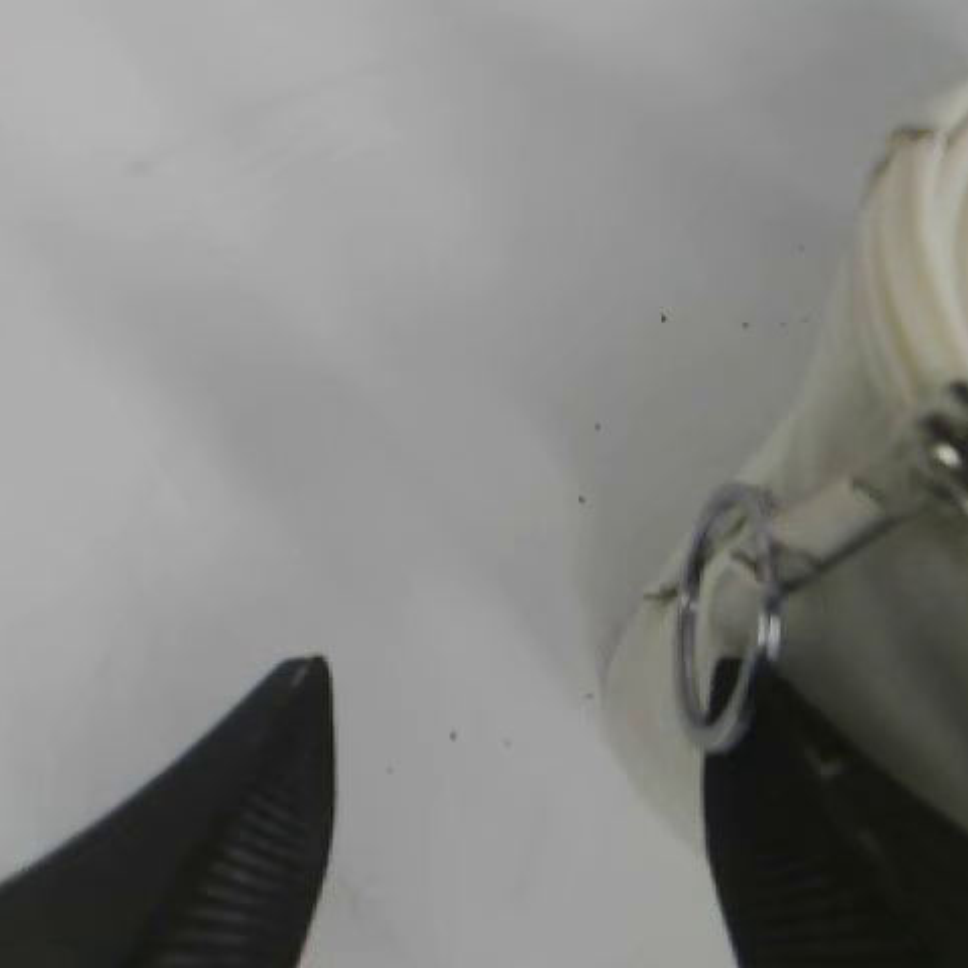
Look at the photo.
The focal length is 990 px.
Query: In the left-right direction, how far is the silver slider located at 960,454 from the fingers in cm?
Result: right by 3.5
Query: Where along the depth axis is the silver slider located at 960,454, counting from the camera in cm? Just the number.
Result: 8.1
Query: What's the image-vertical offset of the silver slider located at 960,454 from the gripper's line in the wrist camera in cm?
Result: up by 4.4
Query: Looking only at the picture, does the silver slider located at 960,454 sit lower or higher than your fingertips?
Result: higher
